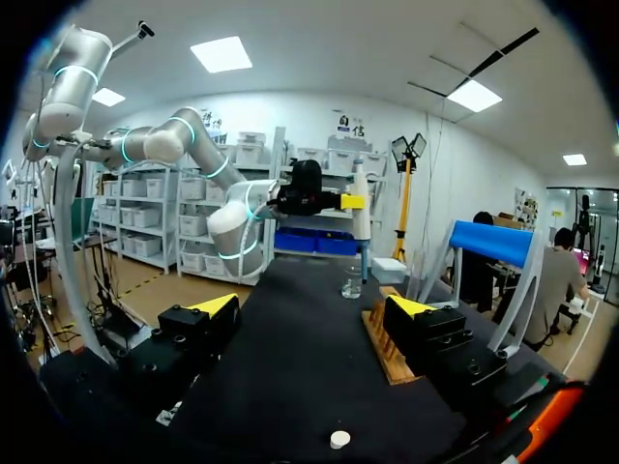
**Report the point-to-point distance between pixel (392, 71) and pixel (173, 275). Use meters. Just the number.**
3.64

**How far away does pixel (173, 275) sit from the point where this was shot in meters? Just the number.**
2.15

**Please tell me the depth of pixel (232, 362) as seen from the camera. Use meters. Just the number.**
0.27

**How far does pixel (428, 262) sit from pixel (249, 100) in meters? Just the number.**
3.52

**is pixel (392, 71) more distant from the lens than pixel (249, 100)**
No.

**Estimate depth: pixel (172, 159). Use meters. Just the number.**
0.48

